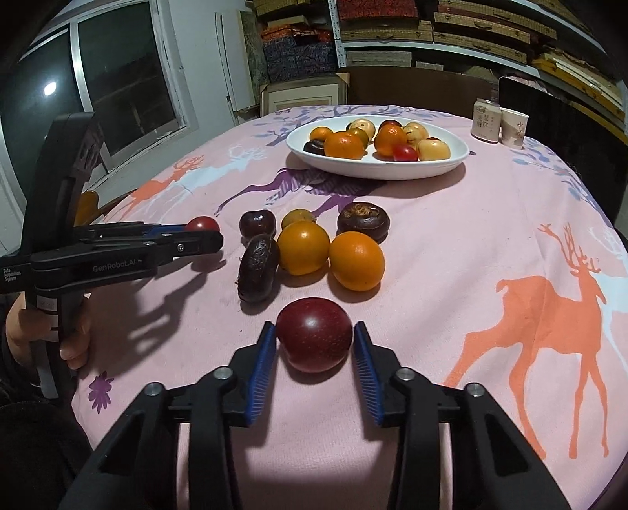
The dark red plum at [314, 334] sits 107 mm from the camera.
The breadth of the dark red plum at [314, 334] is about 35 mm.
